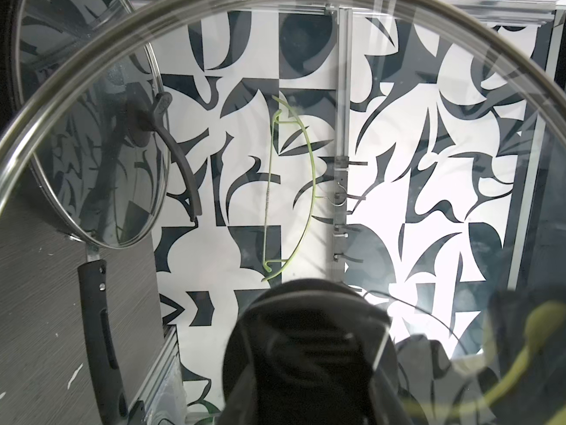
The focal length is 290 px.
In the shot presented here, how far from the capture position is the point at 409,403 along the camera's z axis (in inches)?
6.86

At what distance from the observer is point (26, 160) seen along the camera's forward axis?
0.122 meters

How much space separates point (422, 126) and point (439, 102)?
66 mm

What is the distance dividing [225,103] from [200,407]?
0.786m

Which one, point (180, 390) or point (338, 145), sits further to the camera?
point (180, 390)

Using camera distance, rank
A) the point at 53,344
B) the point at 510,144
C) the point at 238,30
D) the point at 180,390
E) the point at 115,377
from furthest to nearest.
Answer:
the point at 180,390, the point at 510,144, the point at 238,30, the point at 53,344, the point at 115,377

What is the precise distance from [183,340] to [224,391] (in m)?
0.794

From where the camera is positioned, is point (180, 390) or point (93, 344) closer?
point (93, 344)

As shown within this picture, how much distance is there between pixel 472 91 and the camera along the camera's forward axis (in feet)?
2.242

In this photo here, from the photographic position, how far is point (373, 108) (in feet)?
2.234

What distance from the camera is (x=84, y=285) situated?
32.9 cm

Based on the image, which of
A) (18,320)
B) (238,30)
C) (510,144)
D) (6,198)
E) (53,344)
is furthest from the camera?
(510,144)

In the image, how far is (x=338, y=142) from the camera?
0.687 meters

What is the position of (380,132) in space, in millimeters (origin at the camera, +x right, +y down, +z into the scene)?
(239, -181, 692)

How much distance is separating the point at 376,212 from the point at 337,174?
14.2 cm

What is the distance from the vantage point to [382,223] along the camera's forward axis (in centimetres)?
73.6

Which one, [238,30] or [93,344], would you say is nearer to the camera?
[93,344]

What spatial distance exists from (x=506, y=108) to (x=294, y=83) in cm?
54.4

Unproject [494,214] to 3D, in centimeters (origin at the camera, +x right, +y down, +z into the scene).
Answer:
(58.3, 0.5, 74.8)

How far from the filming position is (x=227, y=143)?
68.6 cm

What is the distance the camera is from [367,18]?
0.643m

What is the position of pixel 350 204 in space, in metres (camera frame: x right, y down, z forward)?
(0.175, -0.018, 0.722)

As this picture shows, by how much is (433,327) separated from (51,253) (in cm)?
88.2
